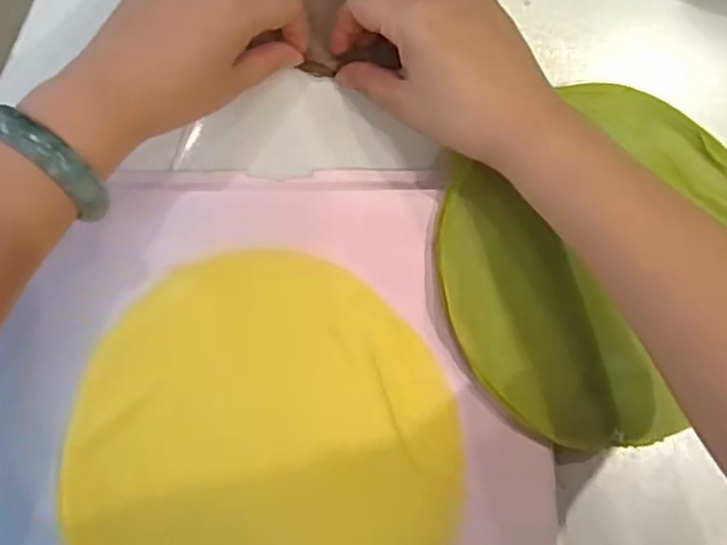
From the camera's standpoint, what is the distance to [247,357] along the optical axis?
1.272 feet

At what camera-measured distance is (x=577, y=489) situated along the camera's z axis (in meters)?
0.451

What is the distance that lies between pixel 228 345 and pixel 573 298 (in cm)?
19.7

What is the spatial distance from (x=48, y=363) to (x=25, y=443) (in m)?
0.043

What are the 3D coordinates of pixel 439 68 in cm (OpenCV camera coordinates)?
(3.8, -10.4, 34.7)

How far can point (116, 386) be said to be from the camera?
37.7 cm

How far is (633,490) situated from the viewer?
45.6cm

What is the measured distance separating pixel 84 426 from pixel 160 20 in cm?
21.3

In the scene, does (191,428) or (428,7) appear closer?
(428,7)

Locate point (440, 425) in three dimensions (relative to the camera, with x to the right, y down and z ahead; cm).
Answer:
(4.1, 8.0, 40.7)

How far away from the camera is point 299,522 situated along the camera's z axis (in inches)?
16.08

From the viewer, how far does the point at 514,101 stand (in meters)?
0.341

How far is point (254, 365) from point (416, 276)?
0.101 m

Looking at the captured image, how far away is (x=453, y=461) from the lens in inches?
16.15

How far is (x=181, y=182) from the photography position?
404 millimetres

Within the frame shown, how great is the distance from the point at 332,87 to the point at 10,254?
0.204m

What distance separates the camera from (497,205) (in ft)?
1.308

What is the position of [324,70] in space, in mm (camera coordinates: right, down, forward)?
(-24, -122, 408)

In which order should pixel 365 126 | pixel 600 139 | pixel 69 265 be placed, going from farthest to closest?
pixel 365 126
pixel 69 265
pixel 600 139

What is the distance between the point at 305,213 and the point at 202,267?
0.065m

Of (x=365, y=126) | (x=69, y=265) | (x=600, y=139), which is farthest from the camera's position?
(x=365, y=126)

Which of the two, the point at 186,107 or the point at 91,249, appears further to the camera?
the point at 91,249
